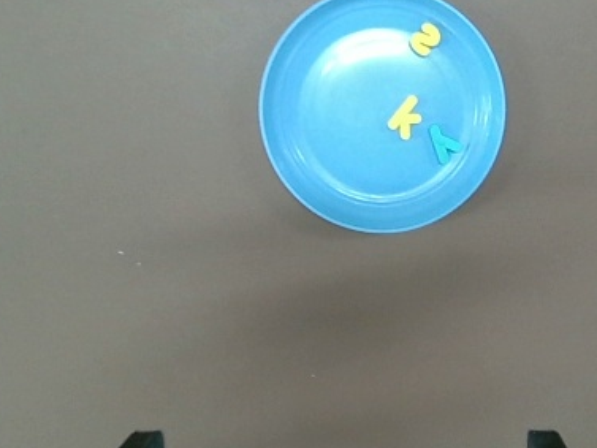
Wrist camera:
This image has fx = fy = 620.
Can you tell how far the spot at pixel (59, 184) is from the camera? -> Somewhere near 0.546m.
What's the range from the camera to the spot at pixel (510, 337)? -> The camera is 0.545m from the spot at pixel (510, 337).
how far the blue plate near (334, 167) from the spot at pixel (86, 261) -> Close to 0.231m.
